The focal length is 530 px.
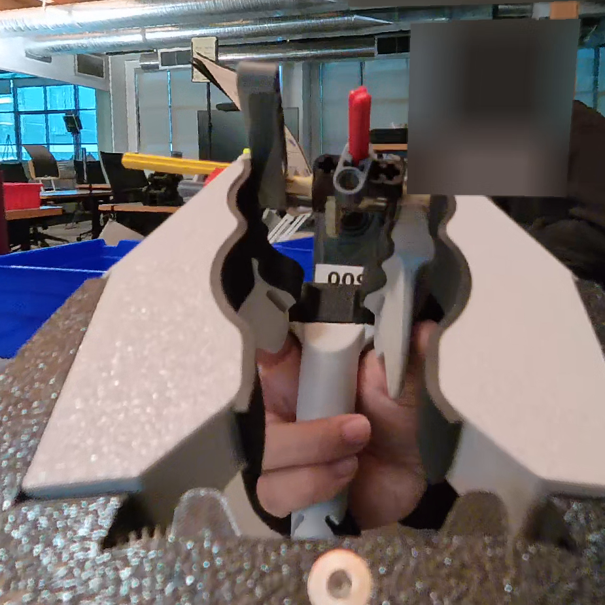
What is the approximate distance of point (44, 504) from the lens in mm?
68

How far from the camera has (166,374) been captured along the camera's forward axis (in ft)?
0.264

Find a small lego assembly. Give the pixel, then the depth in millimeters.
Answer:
(359, 181), 132 millimeters

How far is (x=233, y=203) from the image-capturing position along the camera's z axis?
0.116 meters

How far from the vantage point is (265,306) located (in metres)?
0.221

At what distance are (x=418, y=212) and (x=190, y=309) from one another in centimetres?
9.0

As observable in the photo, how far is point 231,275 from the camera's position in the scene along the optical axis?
0.334ft

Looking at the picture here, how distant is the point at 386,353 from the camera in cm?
20.4

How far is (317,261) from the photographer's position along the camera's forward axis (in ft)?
1.017

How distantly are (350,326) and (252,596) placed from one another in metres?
0.196

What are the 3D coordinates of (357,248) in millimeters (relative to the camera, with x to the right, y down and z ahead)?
(33, -34, 299)

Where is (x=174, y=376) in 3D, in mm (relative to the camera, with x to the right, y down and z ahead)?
(-18, 10, 80)

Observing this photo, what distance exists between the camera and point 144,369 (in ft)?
0.266

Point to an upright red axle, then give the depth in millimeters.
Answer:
[359,120], 125 millimeters
